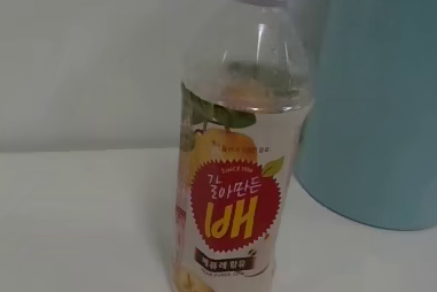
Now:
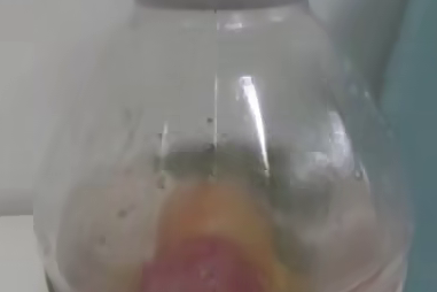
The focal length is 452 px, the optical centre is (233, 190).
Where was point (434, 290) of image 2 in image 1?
[356, 173]
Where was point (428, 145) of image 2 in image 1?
[343, 80]
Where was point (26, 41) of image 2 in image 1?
[96, 31]
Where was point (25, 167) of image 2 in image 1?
[89, 117]
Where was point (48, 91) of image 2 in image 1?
[108, 64]
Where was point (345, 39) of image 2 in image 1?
[300, 26]
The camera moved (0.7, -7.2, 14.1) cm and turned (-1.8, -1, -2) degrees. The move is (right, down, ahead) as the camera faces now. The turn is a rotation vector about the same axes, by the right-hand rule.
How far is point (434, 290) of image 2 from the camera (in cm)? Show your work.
In image 1: (356, 173)
Lens distortion: small
With the camera's turn undone = (356, 173) rotated by (1.8, 1, 2) degrees = (365, 163)
Shift in y = 163 − 290 = -127 px
Pixels from centre = 163 − 190 = -27 px
Depth = (focal length × move down − pixels from centre × move ahead) ÷ shift = (452 × (-7.2) − (-27) × 14.1) ÷ (-127) = (-3254.4 − (-380.7)) ÷ (-127) = -2873.7 ÷ (-127) = 22.6 cm
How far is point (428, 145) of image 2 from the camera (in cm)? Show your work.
In image 1: (343, 80)
Lens distortion: small
With the camera's turn undone = (343, 80) rotated by (1.8, 1, 2) degrees = (356, 68)
Shift in y = 68 − 145 = -77 px
Pixels from centre = 68 − 190 = -122 px
Depth = (focal length × move down − pixels from centre × move ahead) ÷ shift = (452 × (-7.2) − (-122) × 14.1) ÷ (-77) = (-3254.4 − (-1720.2)) ÷ (-77) = -1534.2 ÷ (-77) = 19.9 cm
